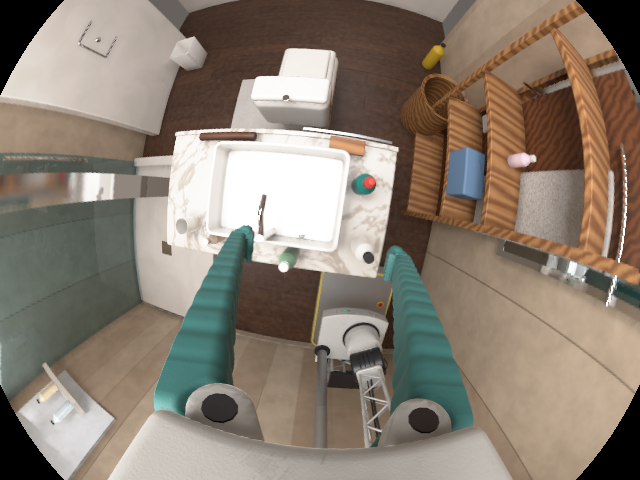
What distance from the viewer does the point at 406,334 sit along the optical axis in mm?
97

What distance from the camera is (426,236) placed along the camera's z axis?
159.2 cm

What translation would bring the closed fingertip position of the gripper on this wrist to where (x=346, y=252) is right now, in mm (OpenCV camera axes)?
(102, 32, 507)

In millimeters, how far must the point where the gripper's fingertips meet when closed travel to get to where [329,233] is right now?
489

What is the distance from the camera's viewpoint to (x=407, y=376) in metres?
0.067

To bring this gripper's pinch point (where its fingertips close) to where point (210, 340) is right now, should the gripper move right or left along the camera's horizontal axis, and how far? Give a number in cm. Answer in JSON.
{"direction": "left", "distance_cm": 4.1}

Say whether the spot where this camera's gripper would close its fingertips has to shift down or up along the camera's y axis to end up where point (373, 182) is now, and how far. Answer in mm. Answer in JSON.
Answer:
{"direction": "up", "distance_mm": 177}

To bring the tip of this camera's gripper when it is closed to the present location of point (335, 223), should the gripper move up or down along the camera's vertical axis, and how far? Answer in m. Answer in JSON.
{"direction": "up", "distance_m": 0.077}

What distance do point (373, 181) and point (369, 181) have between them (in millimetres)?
12

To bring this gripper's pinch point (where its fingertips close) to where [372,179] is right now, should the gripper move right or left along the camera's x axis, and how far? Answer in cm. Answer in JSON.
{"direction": "right", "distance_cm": 14.6}

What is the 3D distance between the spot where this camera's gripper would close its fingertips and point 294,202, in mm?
502

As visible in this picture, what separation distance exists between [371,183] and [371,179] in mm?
11

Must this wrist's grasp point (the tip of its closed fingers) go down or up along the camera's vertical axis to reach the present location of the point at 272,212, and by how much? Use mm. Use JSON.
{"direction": "up", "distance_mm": 120}

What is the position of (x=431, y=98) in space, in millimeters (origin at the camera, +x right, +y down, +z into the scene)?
(890, -1130, 1259)

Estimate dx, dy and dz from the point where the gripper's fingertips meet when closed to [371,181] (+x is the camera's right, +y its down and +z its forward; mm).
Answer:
(144, -179, 261)

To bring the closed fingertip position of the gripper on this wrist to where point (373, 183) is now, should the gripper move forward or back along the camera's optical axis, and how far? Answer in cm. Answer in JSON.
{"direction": "forward", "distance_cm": 26.2}

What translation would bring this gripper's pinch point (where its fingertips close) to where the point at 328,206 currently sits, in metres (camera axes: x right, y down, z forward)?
(0.031, -0.139, 0.468)

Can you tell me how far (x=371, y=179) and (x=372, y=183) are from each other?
0.46 inches

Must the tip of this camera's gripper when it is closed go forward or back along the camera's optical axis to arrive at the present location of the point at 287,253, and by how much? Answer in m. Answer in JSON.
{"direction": "forward", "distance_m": 0.396}

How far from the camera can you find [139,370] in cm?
93.7
